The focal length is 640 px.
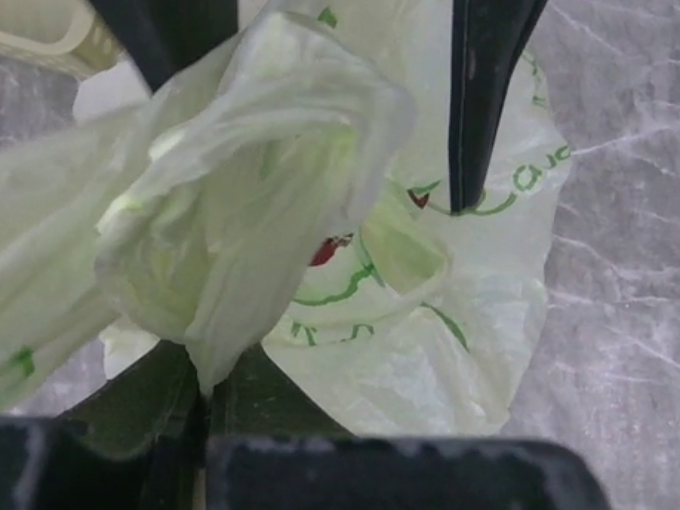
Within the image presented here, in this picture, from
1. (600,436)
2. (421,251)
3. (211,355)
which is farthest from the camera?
(600,436)

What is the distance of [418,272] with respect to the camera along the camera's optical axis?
23.9 centimetres

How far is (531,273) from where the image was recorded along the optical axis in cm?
28.3

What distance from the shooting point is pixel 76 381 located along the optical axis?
0.367 meters

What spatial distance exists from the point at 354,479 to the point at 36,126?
40.4 centimetres

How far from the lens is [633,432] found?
35.7 cm

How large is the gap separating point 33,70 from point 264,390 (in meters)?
0.368

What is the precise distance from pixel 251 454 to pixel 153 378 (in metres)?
0.064

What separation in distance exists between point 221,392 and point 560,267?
304 millimetres

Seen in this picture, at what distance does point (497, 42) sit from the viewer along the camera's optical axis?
10.2 centimetres

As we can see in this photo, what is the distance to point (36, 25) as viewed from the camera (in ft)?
1.240

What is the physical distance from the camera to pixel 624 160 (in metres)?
0.365

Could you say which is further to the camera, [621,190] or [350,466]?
[621,190]

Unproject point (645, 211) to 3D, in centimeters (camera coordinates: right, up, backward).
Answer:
(15.9, 2.3, -36.3)

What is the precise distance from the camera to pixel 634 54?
368 millimetres

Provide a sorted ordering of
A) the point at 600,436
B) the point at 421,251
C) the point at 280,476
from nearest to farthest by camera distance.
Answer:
the point at 280,476 < the point at 421,251 < the point at 600,436

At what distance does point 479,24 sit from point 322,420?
63mm

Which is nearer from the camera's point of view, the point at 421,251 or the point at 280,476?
the point at 280,476

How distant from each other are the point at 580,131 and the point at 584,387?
5.40 inches

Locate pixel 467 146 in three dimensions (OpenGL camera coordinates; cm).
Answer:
(2.2, 2.0, -11.9)

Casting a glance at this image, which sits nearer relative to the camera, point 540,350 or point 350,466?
point 350,466

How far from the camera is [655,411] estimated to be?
0.358 meters

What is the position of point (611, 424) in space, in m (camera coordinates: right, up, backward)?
(0.139, -0.088, -0.358)
